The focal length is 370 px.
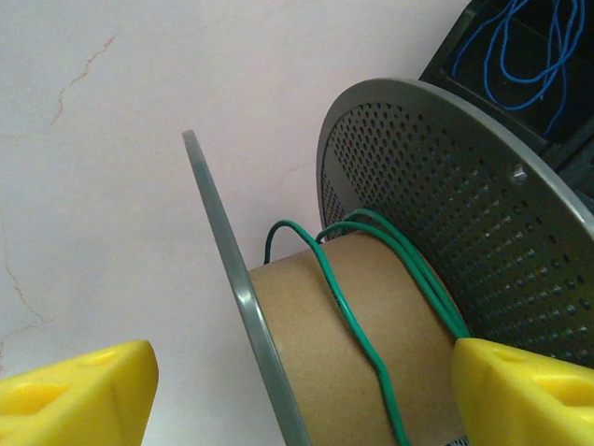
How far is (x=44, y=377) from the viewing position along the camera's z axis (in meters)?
0.073

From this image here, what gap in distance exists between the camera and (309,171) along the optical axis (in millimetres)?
286

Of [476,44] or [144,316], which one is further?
[476,44]

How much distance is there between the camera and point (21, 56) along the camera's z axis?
0.296 metres

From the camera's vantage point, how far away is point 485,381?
3.09 inches

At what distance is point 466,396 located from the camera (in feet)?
0.287

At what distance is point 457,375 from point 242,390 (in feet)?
0.568

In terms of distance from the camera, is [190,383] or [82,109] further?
[82,109]

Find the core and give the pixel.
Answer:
(306, 353)

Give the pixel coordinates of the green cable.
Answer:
[418, 274]

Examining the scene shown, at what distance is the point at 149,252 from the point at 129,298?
0.033 metres

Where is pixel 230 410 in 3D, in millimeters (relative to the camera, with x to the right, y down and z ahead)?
(-42, 117, 229)

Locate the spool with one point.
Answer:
(288, 307)

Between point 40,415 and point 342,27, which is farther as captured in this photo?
point 342,27

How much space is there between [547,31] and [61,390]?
15.99 inches

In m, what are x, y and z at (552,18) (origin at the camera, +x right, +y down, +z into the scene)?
(0.211, -0.169, 0.300)

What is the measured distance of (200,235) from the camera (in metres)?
0.262

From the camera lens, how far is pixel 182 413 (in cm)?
22.6

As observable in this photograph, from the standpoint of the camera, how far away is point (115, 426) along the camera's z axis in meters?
0.076

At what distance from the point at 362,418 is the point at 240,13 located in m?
0.339
